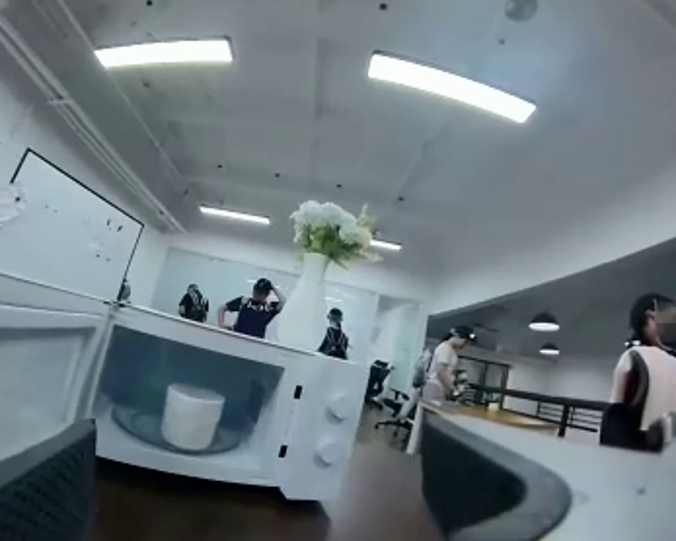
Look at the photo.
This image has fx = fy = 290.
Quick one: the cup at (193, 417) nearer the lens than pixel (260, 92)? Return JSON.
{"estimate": true}
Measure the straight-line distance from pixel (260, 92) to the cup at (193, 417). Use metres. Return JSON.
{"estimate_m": 3.735}
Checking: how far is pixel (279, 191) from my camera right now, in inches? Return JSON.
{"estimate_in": 212.1}
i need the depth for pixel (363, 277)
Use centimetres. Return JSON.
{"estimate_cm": 591.3}
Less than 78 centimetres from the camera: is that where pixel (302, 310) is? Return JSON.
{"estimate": true}
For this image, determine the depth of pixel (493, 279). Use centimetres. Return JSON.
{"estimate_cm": 418.8}
